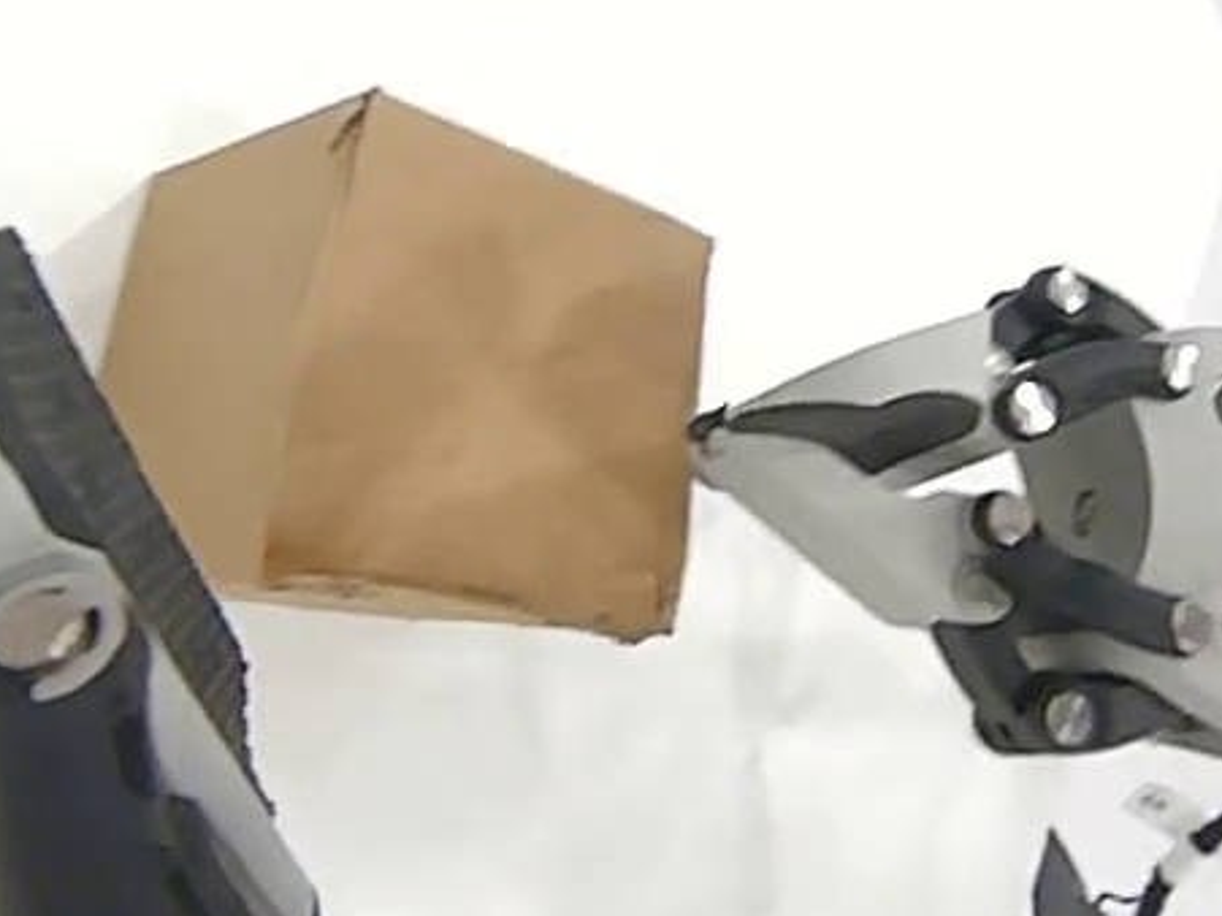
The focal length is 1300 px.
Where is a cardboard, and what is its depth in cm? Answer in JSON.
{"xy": [407, 369], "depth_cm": 21.1}
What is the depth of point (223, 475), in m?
0.201
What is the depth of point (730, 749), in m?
0.363
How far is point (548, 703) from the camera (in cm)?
32.0
